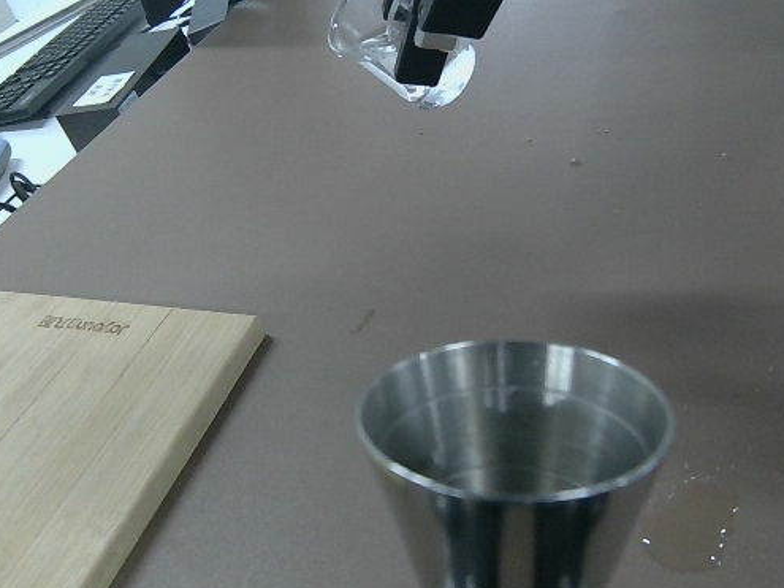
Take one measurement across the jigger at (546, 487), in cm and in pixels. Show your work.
Actual span: about 3.8 cm
Edge pixels: (382, 487), (650, 487)
Span in the image = 650 - 382 = 268 px
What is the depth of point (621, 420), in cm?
12.4
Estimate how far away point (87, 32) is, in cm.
120.2
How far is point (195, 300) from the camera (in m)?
0.502
